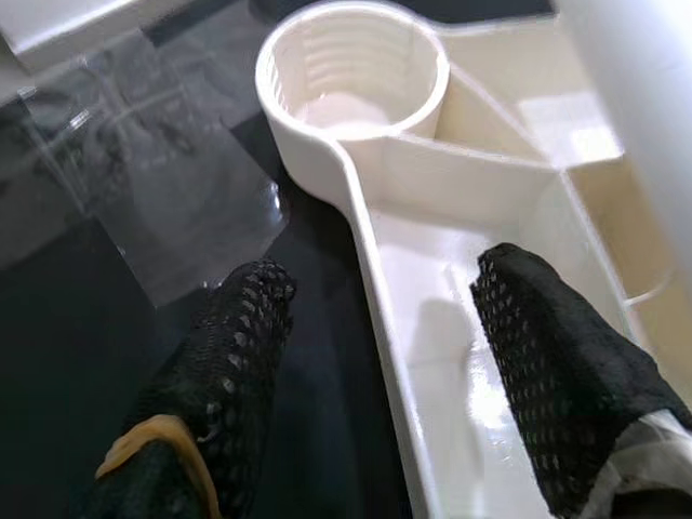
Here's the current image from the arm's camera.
[request] Depth of the socket at pixel (353, 66) from the viewer?
(A) 29.9 cm (B) 9.9 cm (C) 17.2 cm
[reply] (C) 17.2 cm
[request] Depth of the spot at (431, 47) from the viewer?
(A) 28.2 cm (B) 15.4 cm (C) 8.4 cm
[reply] (B) 15.4 cm
[request] Depth of the spot at (208, 211) from the viewer?
(A) 33.6 cm (B) 70.2 cm (C) 16.1 cm
[reply] (C) 16.1 cm
[request] Depth of the spot at (209, 386) from the viewer?
(A) 28.3 cm (B) 6.2 cm (C) 13.2 cm (D) 2.9 cm
[reply] (B) 6.2 cm
[request] Depth of the spot at (222, 441) from the viewer?
(A) 6.0 cm (B) 13.0 cm (C) 2.8 cm
[reply] (A) 6.0 cm
[request] Depth of the spot at (228, 450) from the viewer?
(A) 24.8 cm (B) 6.1 cm (C) 12.3 cm
[reply] (B) 6.1 cm
[request] What is the depth value of the spot at (417, 287)?
(A) 14.0 cm (B) 3.4 cm (C) 1.7 cm (D) 6.9 cm
[reply] (A) 14.0 cm
